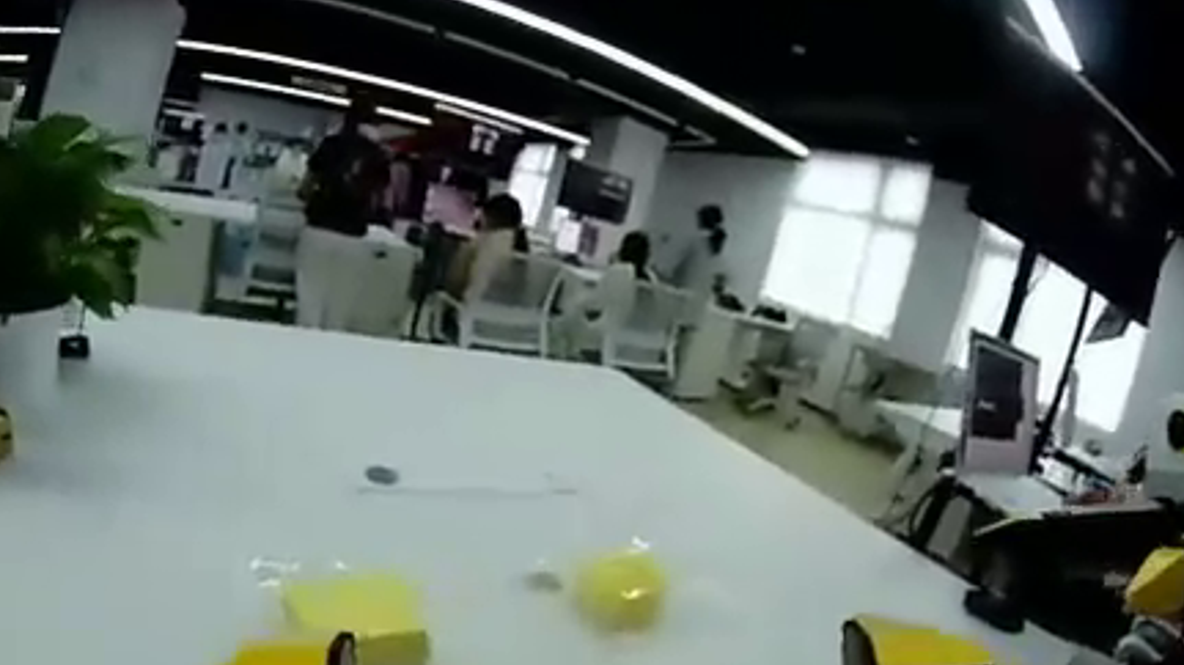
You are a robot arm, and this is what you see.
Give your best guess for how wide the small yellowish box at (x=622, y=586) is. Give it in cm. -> 7.7 centimeters
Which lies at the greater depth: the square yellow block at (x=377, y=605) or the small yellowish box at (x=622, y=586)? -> The small yellowish box
